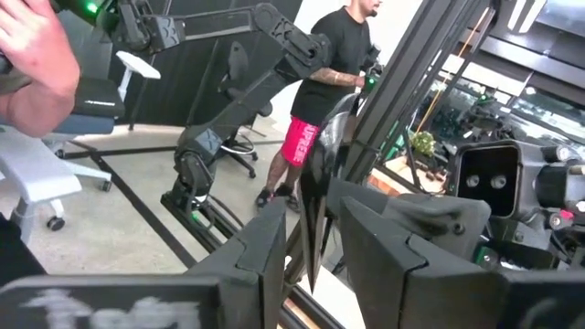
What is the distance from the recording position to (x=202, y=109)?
2854 millimetres

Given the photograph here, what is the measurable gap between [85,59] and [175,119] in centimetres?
119.7

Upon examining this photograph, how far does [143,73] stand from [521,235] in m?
1.538

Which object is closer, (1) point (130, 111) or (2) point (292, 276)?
(2) point (292, 276)

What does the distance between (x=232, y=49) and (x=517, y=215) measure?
103.90 inches

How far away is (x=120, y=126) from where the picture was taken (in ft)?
7.916

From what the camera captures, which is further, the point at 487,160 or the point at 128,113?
the point at 128,113

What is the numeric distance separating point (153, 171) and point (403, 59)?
2.074 m

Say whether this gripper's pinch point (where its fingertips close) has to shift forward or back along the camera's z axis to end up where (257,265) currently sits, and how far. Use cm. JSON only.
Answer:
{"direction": "back", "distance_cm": 4.8}

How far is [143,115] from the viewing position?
2462 mm

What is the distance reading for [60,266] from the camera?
3.984 ft

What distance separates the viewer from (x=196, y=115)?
9.328 feet

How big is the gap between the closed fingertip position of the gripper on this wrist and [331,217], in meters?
0.047

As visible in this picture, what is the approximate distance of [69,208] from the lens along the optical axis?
148.2 centimetres

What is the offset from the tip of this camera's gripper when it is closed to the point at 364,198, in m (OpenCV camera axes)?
(0.026, 0.000, 0.040)

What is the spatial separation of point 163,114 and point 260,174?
100.4cm

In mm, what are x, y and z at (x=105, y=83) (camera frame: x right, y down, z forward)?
(-946, -402, 1510)

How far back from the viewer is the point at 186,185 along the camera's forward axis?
1.723 ft

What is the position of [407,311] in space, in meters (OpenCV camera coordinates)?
(0.024, 0.031, 0.062)

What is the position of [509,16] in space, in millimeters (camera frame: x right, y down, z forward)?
(2263, -1505, 3053)

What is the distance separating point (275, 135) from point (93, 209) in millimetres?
2574

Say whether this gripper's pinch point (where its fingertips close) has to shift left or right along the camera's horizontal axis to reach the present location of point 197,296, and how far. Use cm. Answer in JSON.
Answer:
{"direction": "left", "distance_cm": 2.1}

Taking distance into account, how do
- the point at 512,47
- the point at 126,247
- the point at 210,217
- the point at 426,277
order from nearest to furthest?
1. the point at 426,277
2. the point at 210,217
3. the point at 126,247
4. the point at 512,47

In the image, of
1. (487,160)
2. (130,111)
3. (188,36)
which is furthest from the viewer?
(130,111)

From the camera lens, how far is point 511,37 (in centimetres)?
345.0

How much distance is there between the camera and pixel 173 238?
1.619 metres

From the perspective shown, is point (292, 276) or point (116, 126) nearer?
point (292, 276)
